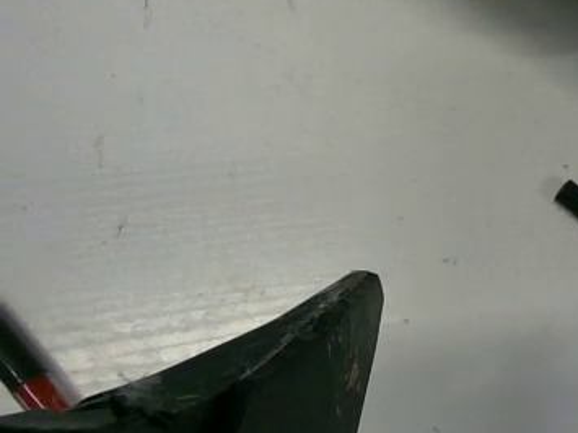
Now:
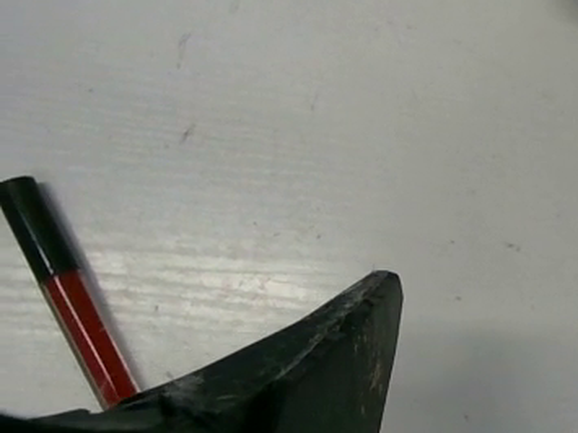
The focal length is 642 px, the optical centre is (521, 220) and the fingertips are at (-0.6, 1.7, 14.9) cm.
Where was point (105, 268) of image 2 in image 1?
[72, 365]
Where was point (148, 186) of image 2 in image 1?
[96, 283]
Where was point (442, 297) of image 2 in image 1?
[391, 321]
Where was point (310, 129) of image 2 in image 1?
[234, 196]
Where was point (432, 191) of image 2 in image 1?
[361, 226]
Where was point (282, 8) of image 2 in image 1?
[185, 89]
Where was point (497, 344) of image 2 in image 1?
[452, 356]
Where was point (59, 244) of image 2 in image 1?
[24, 356]
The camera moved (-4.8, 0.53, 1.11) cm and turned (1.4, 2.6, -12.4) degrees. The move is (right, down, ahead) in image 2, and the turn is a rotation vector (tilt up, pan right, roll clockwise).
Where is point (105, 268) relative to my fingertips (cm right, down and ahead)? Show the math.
Same point in image 1: (72, 365)
Lens distortion: small
With the camera's turn undone = (72, 365) rotated by (-1.4, -2.6, 12.4) degrees = (2, 280)
Parallax in x = 2 - 105 = -103 px
Pixels from centre = 2 - 521 = -519 px
Depth = (focal length × move right - pixels from centre × move ahead) / parallax = (642 × (-4.8) - (-519) × 1.11) / (-103) = (-3081.6 - (-576.09)) / (-103) = -2505.51 / (-103) = 24.3 cm
Right of the camera ≈ -16.0 cm
Down from the camera ≈ 1.8 cm
Offset = (right, down, depth) - fingertips = (-16.0, 1.8, 24.3) - (-0.6, 1.7, 14.9) = (-15.4, 0.1, 9.4) cm
Would closing now pinch that exact spot? no
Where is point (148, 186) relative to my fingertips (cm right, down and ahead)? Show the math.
Same point in image 1: (96, 283)
Lens distortion: small
With the camera's turn undone = (96, 283) rotated by (-1.4, -2.6, 12.4) degrees = (47, 202)
Parallax in x = 47 - 148 = -101 px
Pixels from centre = 47 - 521 = -474 px
Depth = (focal length × move right - pixels from centre × move ahead) / parallax = (642 × (-4.8) - (-474) × 1.11) / (-101) = (-3081.6 - (-526.14)) / (-101) = -2555.46 / (-101) = 25.3 cm
Right of the camera ≈ -14.9 cm
Down from the camera ≈ -1.4 cm
Offset = (right, down, depth) - fingertips = (-14.9, -1.4, 25.3) - (-0.6, 1.7, 14.9) = (-14.3, -3.1, 10.4) cm
Would closing now pinch that exact spot? no
